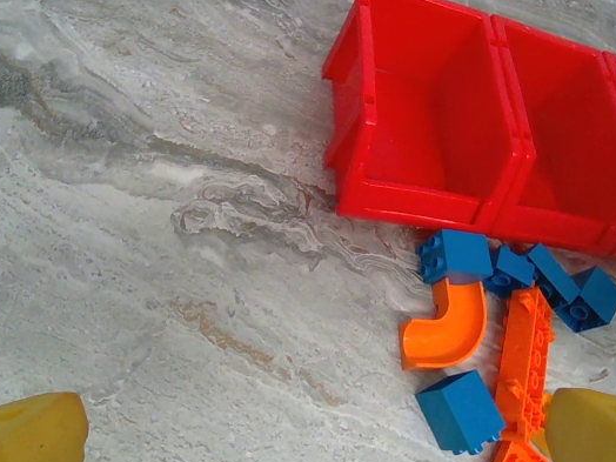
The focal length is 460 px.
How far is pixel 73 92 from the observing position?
317 millimetres

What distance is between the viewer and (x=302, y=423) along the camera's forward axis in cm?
27.3

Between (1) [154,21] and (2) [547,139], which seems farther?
(2) [547,139]

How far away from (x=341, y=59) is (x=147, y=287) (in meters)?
0.23

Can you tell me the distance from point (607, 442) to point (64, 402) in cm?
9.6

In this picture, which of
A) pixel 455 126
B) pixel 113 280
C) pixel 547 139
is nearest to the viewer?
pixel 113 280

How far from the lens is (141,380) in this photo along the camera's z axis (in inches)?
10.04

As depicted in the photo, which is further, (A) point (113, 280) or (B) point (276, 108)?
(B) point (276, 108)

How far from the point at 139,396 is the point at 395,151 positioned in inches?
10.55

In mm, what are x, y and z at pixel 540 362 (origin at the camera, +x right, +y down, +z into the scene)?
(163, 92, 318)

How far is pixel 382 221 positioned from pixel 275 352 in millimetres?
117

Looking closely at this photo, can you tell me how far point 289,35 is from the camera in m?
0.41

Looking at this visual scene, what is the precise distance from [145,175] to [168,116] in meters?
0.05

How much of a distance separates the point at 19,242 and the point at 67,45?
154mm

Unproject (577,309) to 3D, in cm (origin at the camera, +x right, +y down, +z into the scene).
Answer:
(21.1, 6.1, 35.5)

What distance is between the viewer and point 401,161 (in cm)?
38.6

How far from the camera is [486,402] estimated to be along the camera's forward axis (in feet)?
0.93

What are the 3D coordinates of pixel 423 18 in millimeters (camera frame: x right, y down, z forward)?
(93, -171, 372)

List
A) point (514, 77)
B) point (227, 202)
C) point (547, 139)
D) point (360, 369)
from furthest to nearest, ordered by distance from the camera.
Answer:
point (547, 139) → point (514, 77) → point (227, 202) → point (360, 369)

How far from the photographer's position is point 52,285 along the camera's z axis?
26.1 centimetres

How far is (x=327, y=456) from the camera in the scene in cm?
27.0

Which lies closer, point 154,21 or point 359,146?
point 359,146

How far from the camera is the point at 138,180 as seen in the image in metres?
0.30
